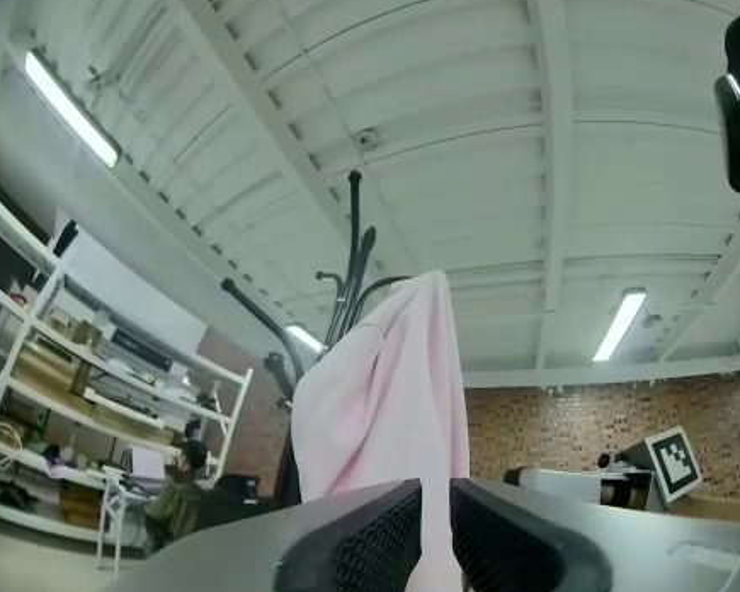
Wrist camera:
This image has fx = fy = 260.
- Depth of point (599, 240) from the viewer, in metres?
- Approximately 1.45 metres.
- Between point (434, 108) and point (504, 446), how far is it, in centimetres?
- Just about 318 centimetres.
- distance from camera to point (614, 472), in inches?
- About 5 inches.
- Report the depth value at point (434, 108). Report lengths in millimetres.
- It's roughly 1246 millimetres from the lens.
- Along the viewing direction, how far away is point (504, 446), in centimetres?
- Close to 232 centimetres.
